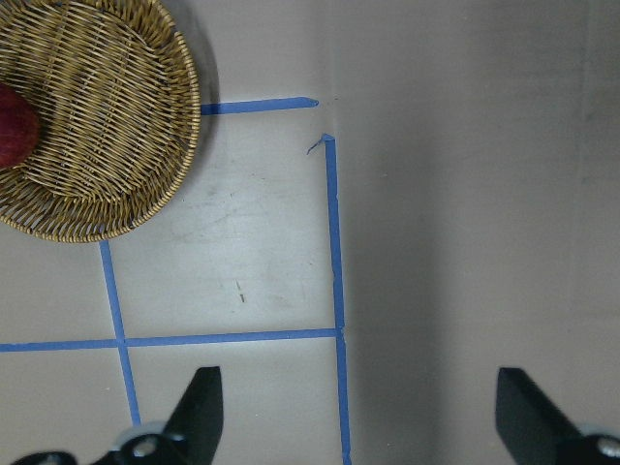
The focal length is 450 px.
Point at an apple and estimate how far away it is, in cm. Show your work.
Location: (17, 116)
Endpoints: (19, 95), (19, 163)
Apparent span = 163 − 95 = 68 px
Physical span ≈ 5.8 cm
Distance from the camera = focal length × physical span / apparent span = 450 × 5.8 / 68 = 38.4 cm
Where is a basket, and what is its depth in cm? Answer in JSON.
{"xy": [104, 68], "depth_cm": 41.0}
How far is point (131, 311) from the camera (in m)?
0.47
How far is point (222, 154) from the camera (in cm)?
43.1
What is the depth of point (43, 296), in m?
0.47
